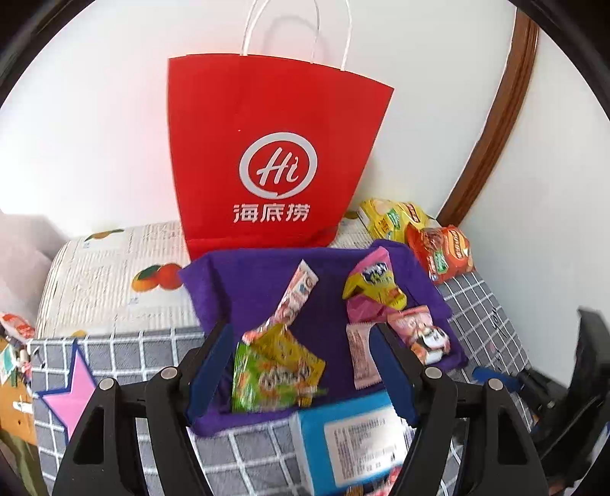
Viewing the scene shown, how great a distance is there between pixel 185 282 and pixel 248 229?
0.10 meters

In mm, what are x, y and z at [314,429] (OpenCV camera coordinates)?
(11, 139, 163)

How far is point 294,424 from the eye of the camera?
0.590 ft

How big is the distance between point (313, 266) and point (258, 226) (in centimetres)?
9.5

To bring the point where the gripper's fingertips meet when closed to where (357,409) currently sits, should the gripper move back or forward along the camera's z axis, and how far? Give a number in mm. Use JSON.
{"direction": "forward", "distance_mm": 48}

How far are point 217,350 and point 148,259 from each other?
0.959 feet

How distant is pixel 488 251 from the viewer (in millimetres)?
520

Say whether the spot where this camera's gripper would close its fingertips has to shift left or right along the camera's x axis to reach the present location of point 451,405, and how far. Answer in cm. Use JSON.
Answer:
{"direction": "right", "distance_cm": 4.8}

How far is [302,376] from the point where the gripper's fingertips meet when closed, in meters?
0.11

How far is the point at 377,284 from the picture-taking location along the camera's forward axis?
28.4 cm

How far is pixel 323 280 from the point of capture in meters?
0.33

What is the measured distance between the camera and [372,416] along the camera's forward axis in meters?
0.18

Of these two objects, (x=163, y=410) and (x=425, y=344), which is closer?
(x=163, y=410)

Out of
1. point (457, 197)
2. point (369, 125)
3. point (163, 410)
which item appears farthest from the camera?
point (457, 197)

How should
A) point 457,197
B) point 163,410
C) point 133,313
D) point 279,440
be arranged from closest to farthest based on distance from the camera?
point 163,410 < point 279,440 < point 133,313 < point 457,197

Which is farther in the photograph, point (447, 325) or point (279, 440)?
point (447, 325)

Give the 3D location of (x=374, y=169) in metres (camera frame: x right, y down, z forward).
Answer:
(0.150, -0.194, 0.433)

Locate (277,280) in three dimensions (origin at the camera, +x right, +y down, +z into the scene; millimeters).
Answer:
(-31, 21, 314)

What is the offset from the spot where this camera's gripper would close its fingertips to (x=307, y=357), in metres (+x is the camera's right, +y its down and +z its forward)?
(0.007, 0.064, 0.105)

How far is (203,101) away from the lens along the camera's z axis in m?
0.15

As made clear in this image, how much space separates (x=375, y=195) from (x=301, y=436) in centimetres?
47.7

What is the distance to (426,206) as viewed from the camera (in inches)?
23.09

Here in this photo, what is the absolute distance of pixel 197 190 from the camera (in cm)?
22.5

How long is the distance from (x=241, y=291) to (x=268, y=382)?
145mm

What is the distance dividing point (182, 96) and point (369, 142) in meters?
0.20

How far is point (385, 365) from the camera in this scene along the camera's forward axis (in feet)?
0.29
